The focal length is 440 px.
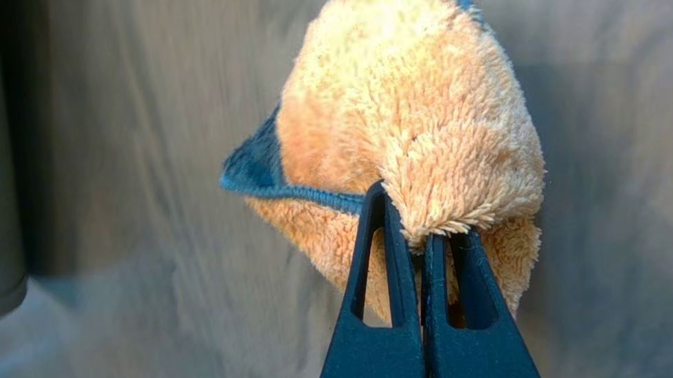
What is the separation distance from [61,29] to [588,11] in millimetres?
280

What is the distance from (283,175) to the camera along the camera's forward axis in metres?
0.144

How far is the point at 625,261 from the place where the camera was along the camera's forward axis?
0.138m

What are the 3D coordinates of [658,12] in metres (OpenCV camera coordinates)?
(0.086, -0.047, 0.112)

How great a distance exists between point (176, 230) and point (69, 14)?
135mm

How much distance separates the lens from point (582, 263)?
0.147 meters

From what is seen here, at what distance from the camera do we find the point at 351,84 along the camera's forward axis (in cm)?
11.7

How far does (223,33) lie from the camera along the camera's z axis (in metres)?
0.207

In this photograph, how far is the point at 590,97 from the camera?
0.129 m

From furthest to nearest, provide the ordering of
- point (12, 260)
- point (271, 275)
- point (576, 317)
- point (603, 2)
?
point (12, 260) → point (271, 275) → point (576, 317) → point (603, 2)

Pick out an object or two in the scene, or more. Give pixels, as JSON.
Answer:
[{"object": "fluffy orange cloth", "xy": [409, 106]}]

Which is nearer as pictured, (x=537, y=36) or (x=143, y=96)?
(x=537, y=36)

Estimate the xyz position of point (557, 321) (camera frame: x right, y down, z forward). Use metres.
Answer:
(0.083, 0.050, 0.160)

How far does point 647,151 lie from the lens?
124mm

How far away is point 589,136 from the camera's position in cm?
13.2

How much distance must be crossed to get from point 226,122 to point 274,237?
64 millimetres

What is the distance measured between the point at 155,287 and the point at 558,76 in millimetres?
304

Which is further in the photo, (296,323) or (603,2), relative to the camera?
(296,323)
